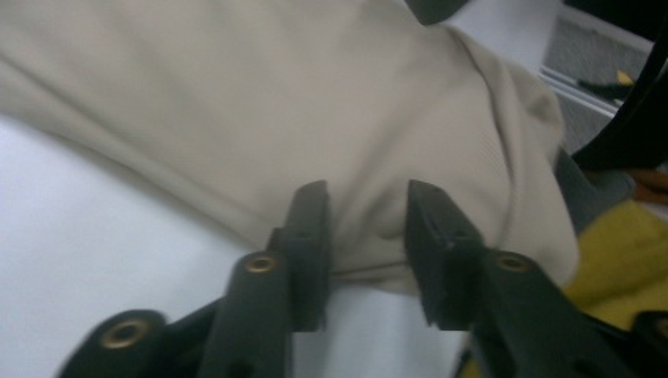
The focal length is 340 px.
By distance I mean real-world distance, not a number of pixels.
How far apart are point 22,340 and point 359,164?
0.107m

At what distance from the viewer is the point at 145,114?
0.340ft

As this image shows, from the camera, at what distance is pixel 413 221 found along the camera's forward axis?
90 mm

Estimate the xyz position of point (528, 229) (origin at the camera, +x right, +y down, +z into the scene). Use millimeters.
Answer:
(61, 13, 108)

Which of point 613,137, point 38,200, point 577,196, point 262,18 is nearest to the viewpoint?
point 38,200

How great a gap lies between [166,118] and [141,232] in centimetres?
3.5

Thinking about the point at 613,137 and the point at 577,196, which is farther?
the point at 613,137

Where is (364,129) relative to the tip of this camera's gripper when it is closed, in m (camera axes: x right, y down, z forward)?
(0.001, -0.027, 0.002)

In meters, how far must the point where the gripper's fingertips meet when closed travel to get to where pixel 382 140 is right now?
0.024

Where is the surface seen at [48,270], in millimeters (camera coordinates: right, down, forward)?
(-80, 23, 95)

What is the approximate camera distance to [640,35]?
3.809ft

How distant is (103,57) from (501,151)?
0.134m

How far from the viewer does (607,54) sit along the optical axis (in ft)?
3.836

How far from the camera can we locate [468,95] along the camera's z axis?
0.416ft

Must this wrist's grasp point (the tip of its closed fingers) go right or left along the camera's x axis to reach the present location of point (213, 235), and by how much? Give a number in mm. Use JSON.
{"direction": "left", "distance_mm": 44}

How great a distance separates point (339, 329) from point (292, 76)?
8.5cm

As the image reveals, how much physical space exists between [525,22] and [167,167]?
0.182 meters

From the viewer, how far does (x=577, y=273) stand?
0.216m

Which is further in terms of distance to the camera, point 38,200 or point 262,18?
point 262,18

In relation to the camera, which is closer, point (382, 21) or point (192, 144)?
point (192, 144)

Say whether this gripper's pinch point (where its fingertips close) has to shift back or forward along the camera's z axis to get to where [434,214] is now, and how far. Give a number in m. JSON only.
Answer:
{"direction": "back", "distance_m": 0.032}

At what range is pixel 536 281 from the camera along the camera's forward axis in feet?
0.202

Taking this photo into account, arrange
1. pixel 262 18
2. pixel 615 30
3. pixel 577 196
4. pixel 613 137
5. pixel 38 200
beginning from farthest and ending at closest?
1. pixel 615 30
2. pixel 613 137
3. pixel 577 196
4. pixel 262 18
5. pixel 38 200

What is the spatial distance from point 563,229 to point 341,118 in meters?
0.082

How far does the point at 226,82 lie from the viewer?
11.4 cm

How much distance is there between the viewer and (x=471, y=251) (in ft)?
0.228

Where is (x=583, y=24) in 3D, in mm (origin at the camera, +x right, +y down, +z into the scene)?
(864, -572, 1175)
